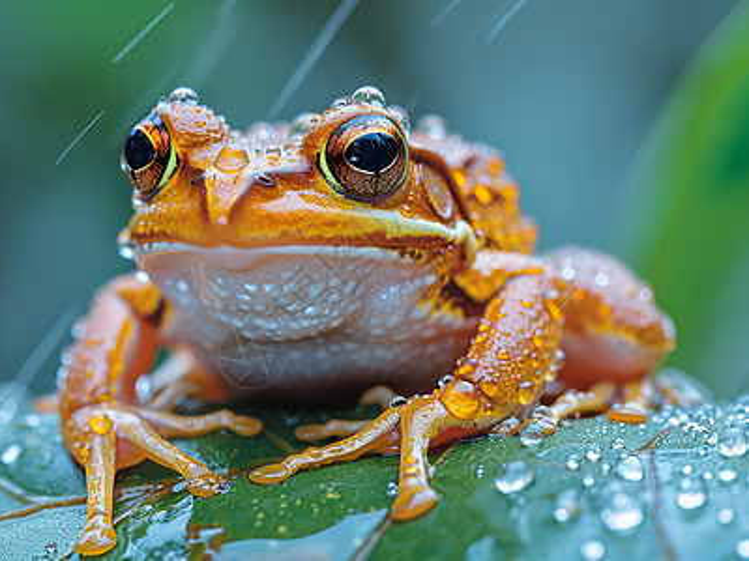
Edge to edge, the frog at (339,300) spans 4.2 cm.
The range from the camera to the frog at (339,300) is 8.8 cm.
